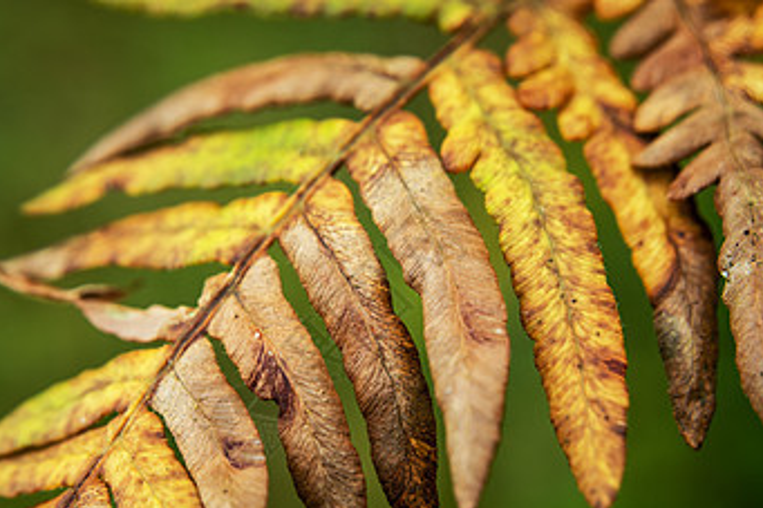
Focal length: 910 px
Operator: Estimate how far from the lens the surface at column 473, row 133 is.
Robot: 7 cm
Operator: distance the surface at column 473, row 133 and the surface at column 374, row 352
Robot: 2 cm
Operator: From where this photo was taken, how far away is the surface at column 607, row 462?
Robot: 5 cm
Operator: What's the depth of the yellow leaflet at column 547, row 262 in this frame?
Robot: 6 cm
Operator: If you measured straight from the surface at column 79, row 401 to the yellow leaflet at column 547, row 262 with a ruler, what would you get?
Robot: 3 cm
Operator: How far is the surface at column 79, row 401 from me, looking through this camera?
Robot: 6 cm
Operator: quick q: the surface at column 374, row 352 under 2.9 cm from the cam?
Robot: no
